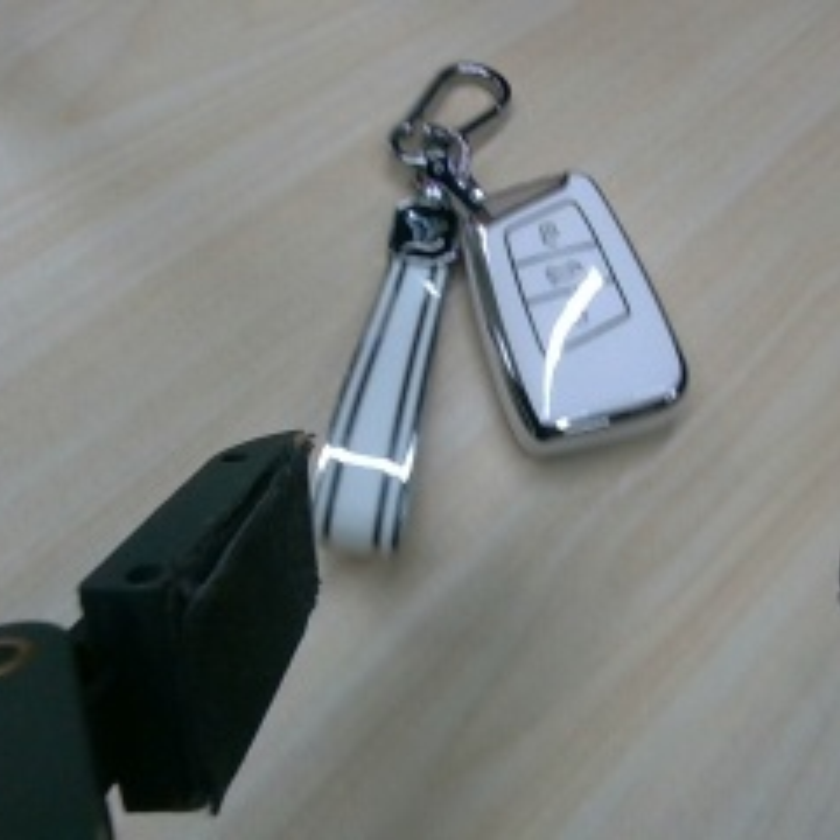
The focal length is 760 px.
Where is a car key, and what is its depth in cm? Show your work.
Location: (575, 327)
Edges: (473, 291), (622, 228)
Span in the image = sqrt((622 - 473)^2 + (291 - 228)^2) = 162 px
Real span ≈ 3.8 cm
Depth = focal length * real span / span in the image = 760 * 3.8 / 162 = 17.8 cm
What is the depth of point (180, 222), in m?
0.184
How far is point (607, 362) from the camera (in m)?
0.164
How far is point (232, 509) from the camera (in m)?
0.078
